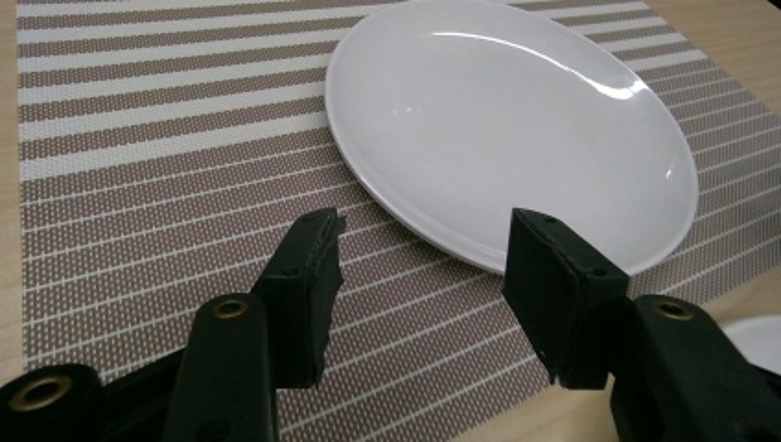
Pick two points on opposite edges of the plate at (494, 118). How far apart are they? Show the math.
Real span ≈ 19.4 cm
Opposite edges: (335, 54), (686, 229)
Span in the image = √((686 − 335)² + (229 − 54)²) = 392 px
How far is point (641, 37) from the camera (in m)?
0.317
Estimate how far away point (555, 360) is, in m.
0.078
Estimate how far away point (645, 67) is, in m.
0.294
